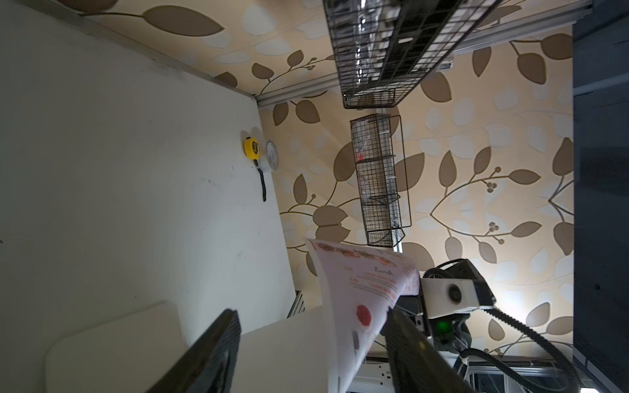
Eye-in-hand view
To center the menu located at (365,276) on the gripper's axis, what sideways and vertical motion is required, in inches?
right: 2.0 / down: 2.9

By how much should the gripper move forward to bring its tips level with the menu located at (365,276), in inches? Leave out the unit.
3.7

